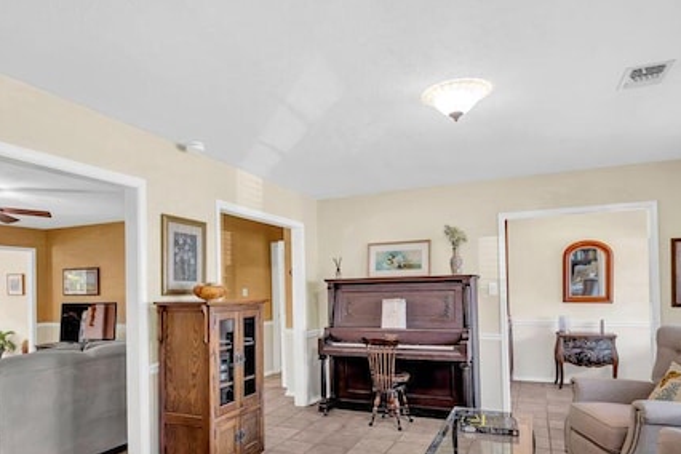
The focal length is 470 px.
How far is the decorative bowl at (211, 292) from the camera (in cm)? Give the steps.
Edges: (192, 292), (225, 292)
Physical size ≈ 23.2 cm
Size in the image = 225 − 192 = 33 px
Distance = focal length × physical size ÷ size in the image = 470 × 23.2 ÷ 33 = 330.4 cm
